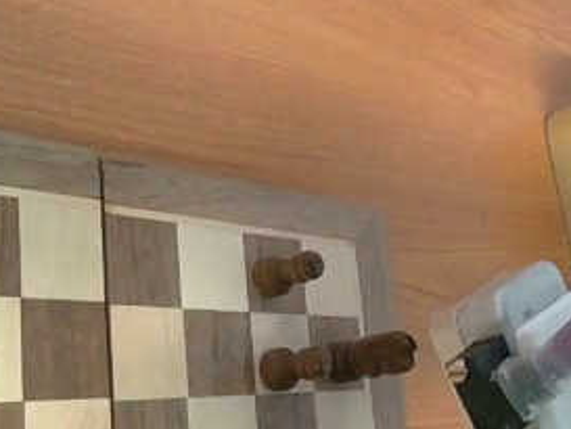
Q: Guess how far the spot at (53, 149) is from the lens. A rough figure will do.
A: About 0.27 m.
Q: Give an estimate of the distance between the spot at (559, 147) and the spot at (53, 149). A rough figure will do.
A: About 0.38 m.
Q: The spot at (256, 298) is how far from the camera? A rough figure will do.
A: About 0.31 m.
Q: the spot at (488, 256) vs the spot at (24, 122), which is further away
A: The spot at (488, 256).
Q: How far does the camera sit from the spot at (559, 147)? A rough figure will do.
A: About 0.55 m.
